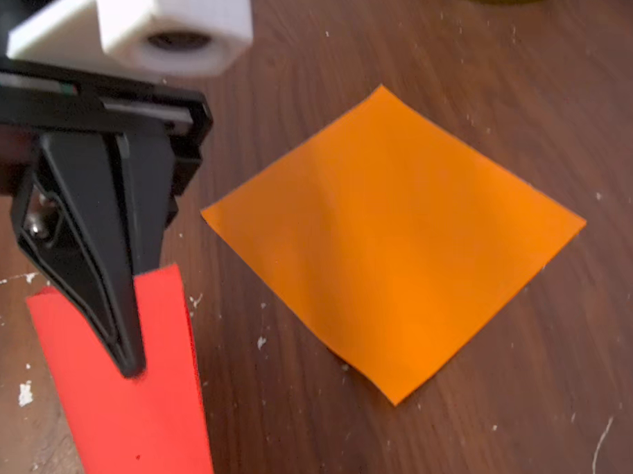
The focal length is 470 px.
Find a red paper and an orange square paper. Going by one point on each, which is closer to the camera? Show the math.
Red paper: pixel (163, 472), depth ≈ 15.4 cm
Orange square paper: pixel (389, 232), depth ≈ 32.8 cm
Comparison: 15.4 < 32.8
Closer: red paper
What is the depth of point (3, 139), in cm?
15.7
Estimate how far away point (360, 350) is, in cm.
28.2
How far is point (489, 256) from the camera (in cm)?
31.2
